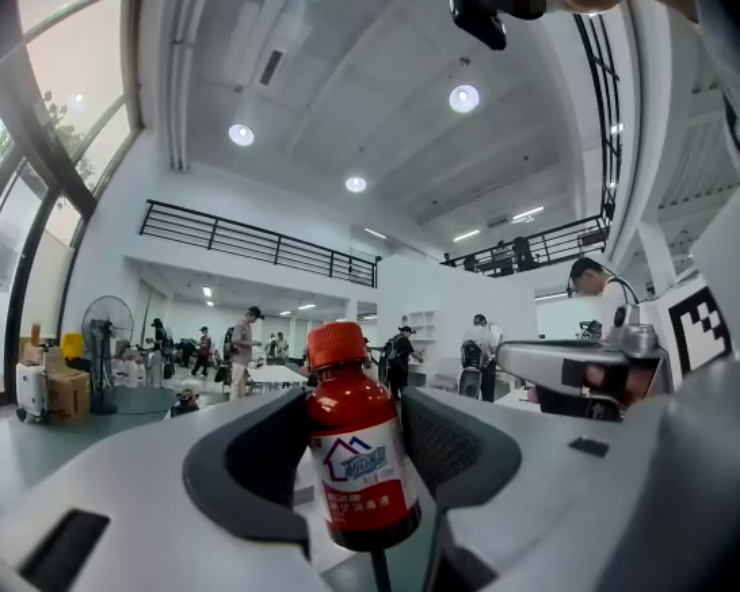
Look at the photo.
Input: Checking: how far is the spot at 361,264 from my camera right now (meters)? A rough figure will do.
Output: 6.7
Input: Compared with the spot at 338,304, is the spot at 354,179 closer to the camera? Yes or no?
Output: yes
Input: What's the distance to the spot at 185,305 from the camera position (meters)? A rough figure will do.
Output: 5.9
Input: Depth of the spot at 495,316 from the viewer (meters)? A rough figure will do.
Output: 3.7
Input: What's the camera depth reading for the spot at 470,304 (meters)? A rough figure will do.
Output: 4.1
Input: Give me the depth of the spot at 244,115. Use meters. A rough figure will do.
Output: 3.3
